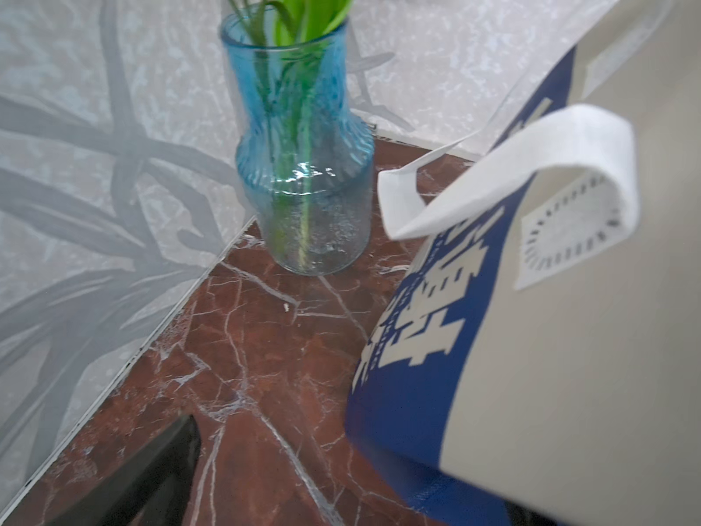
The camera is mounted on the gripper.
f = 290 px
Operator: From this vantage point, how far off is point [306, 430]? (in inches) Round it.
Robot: ~9 inches.
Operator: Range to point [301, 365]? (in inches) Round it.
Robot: ~10 inches.
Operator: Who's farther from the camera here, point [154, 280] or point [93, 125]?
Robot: Point [154, 280].
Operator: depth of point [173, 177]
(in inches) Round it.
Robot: ~12 inches.
